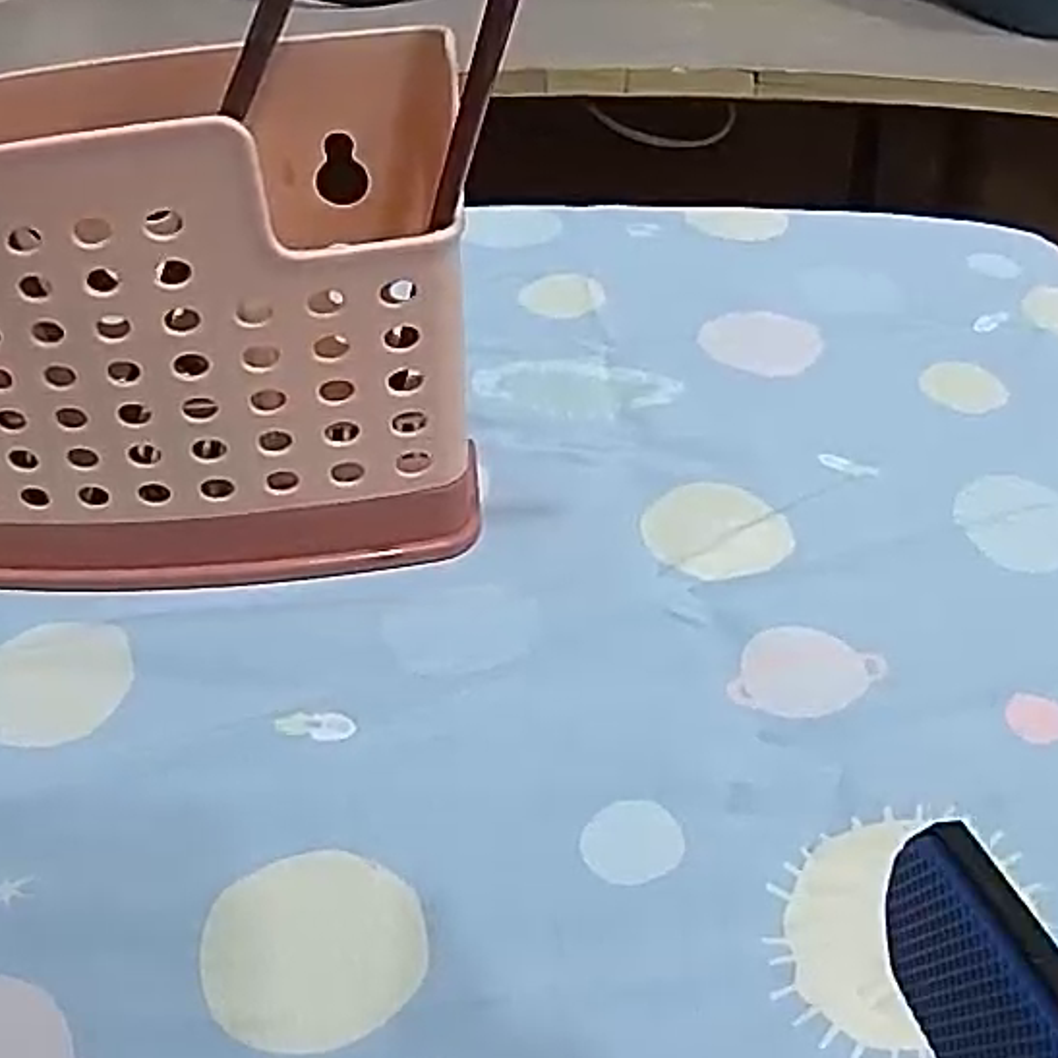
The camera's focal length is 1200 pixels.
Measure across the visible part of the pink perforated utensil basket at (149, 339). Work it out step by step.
Real span ≈ 16.0 cm
Edge pixels: (111, 59), (161, 585)
Span in pixels = √((161 − 111)² + (585 − 59)²) = 528 px
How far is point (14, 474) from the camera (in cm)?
34.5
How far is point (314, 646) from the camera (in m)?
0.337
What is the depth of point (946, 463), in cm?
38.1
